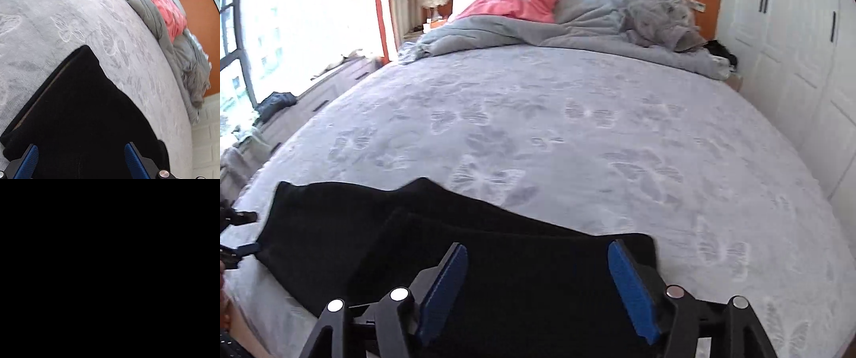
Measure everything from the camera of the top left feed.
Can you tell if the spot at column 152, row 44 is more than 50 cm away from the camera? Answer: yes
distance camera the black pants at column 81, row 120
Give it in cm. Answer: 16.6 cm
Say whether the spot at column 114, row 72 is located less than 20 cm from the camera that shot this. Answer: no
